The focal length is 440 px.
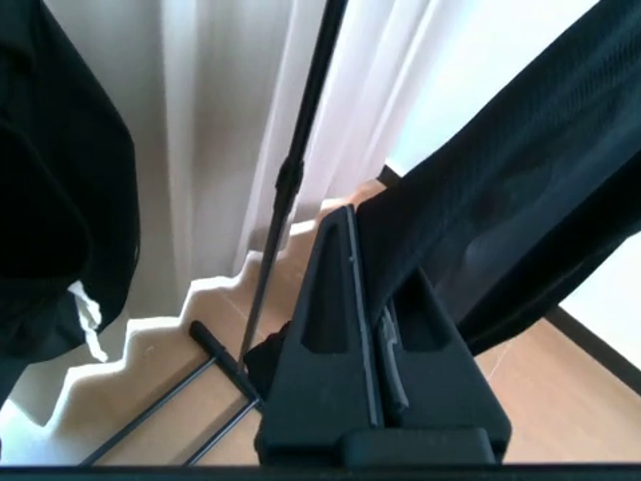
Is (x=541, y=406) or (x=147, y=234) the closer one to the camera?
(x=147, y=234)

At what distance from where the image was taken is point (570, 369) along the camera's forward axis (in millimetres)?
1492

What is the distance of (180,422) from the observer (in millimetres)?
1121

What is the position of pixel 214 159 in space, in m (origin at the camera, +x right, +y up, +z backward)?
(-0.197, 0.150, -0.800)

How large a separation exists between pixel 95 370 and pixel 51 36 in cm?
101.5

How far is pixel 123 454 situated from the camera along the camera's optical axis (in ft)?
3.428

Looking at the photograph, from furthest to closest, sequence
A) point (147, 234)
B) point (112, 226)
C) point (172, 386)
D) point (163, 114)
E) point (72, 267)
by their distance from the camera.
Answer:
point (172, 386) > point (147, 234) > point (163, 114) > point (112, 226) > point (72, 267)

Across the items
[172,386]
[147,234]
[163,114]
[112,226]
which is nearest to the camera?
[112,226]

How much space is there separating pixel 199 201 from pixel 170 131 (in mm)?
219

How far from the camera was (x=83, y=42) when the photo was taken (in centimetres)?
49.3

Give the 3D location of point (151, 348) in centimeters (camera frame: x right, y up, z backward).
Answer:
(-47.6, -30.2, -121.5)

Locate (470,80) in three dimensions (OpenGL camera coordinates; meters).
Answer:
(0.494, 0.526, -1.410)

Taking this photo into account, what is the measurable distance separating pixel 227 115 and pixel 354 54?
12.93 inches

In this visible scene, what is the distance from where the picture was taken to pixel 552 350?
1.521m

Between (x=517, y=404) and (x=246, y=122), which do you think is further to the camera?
(x=517, y=404)

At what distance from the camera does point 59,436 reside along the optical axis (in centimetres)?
103.9

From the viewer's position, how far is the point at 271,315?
1.377 meters

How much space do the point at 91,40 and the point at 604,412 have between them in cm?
172.1

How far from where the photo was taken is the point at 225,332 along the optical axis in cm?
129.2

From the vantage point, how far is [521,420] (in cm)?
134.4

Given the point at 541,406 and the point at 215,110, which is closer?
the point at 215,110

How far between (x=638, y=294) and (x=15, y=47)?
1.625 meters

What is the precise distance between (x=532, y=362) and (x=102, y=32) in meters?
1.538
